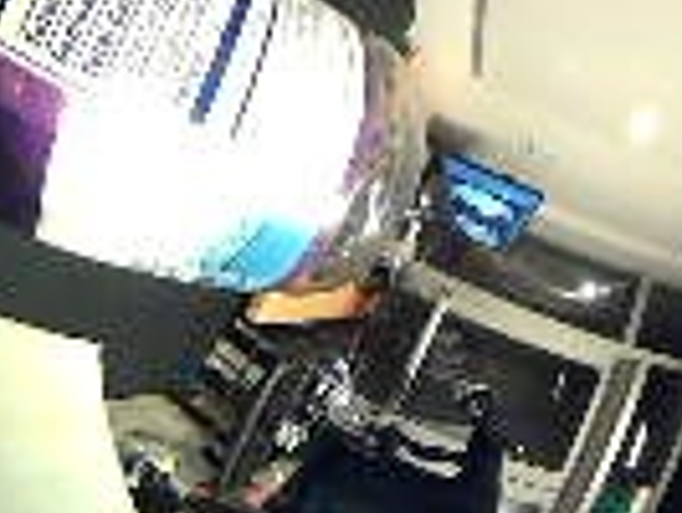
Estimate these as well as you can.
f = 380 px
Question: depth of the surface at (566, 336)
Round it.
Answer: 233cm.

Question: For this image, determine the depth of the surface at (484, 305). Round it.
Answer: 242cm.

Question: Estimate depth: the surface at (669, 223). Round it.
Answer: 129cm.

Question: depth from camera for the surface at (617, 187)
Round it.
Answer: 117cm.

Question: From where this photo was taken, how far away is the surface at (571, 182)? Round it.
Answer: 131cm.

